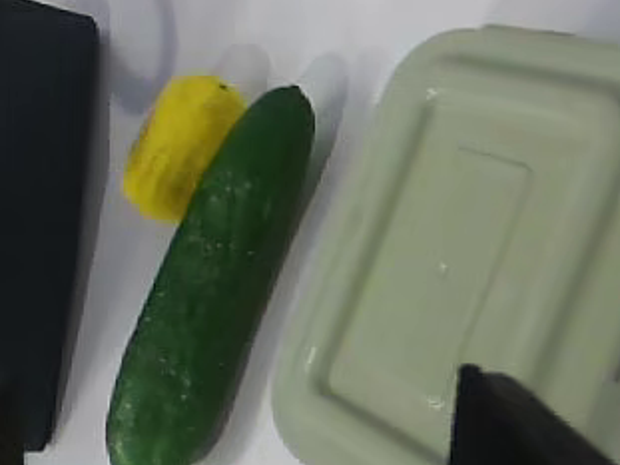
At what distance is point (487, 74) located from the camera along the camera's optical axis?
0.927ft

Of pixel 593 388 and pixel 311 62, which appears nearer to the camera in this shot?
pixel 593 388

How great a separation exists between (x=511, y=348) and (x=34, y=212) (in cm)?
27.5

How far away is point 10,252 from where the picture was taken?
17.57 inches

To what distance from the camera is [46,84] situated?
47.8 centimetres

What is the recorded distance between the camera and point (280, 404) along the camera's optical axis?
0.308 meters

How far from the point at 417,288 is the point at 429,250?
0.037ft

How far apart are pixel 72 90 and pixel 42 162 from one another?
47 millimetres

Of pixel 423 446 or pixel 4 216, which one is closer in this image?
pixel 423 446

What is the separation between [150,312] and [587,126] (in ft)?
0.649

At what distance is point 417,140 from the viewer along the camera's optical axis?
0.962 ft

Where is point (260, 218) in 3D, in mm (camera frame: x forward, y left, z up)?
(380, 19, 5)

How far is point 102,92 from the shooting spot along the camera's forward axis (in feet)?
1.697

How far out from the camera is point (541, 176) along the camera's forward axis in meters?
0.263

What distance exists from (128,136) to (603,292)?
303 mm

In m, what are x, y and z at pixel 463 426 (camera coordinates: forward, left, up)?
(0.113, -0.017, -0.022)

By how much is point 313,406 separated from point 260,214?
0.104 meters

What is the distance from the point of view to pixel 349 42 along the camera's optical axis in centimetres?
40.5

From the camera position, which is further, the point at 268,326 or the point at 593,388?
the point at 268,326

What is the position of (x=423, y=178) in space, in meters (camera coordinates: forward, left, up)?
(0.289, -0.033, 0.016)

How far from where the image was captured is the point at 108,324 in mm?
470
